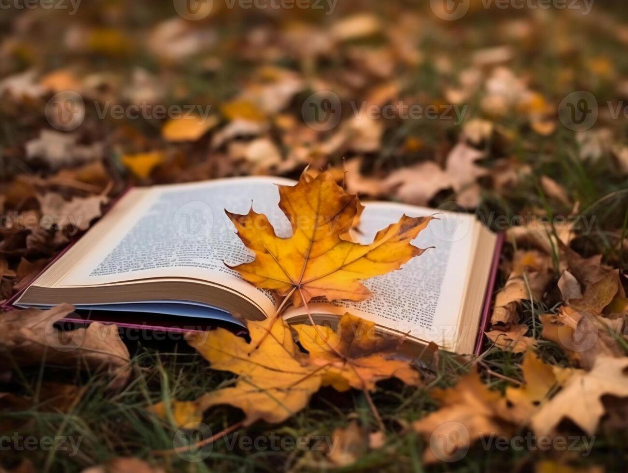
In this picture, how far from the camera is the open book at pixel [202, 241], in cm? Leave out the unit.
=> 59.6
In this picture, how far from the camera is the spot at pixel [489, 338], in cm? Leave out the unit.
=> 56.9
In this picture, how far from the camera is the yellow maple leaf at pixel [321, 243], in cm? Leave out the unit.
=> 56.8
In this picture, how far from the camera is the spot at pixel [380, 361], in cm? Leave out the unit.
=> 53.5
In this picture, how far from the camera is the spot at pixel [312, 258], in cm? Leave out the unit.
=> 57.0
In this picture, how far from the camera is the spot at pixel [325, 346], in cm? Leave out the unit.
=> 54.4
